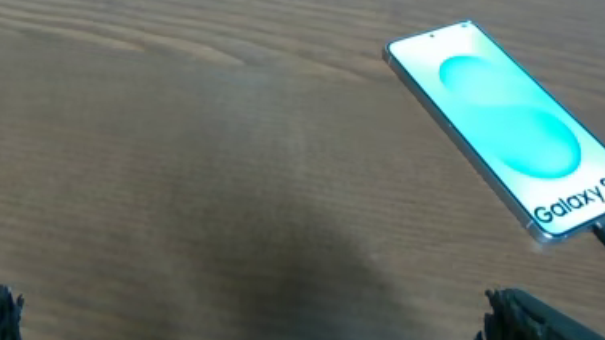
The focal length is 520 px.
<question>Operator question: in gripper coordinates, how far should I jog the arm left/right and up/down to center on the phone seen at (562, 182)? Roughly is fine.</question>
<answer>It's 16 cm to the right and 6 cm down.</answer>
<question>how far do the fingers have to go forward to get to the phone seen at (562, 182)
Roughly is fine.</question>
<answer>About 15 cm along the axis.</answer>
